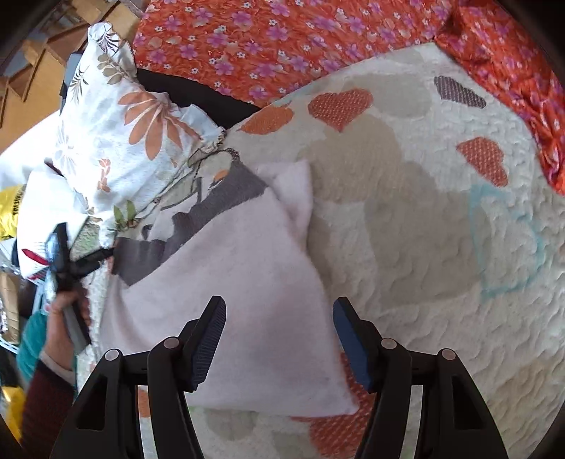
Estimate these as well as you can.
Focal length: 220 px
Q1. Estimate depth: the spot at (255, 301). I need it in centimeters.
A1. 16.5

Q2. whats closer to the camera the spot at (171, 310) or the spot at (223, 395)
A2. spot at (223, 395)

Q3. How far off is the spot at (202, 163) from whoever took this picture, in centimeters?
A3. 32.4

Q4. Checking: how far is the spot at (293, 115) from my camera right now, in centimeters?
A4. 26.1

